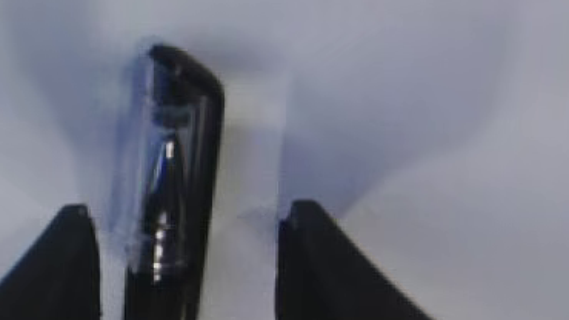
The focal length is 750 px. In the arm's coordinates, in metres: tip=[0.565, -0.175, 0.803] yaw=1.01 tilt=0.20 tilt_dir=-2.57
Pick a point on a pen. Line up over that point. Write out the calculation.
Pen: pixel (185, 96)
Going straight down, the gripper lands at: (186, 216)
Gap right in the image: about -0.001 m
Gap up in the image: about 0.019 m
Image right, in the arm's axes = (cos(yaw), sin(yaw)) = (cos(1.01), sin(1.01)) = (0.532, 0.847)
Image up, in the arm's axes = (-sin(yaw), cos(yaw)) = (-0.847, 0.532)
Move = gap right * image right + gap up * image up = -0.001 * (0.532, 0.847) + 0.019 * (-0.847, 0.532) = (-0.017, 0.009) m
New position = tip + move = (0.565, -0.175) + (-0.017, 0.009) = (0.548, -0.166) m
Distance to move = sqrt((-0.017)^2 + 0.009^2) = 0.019 m
Lined up to begin with (within 0.02 m)? 0.019 < 0.02, so yes
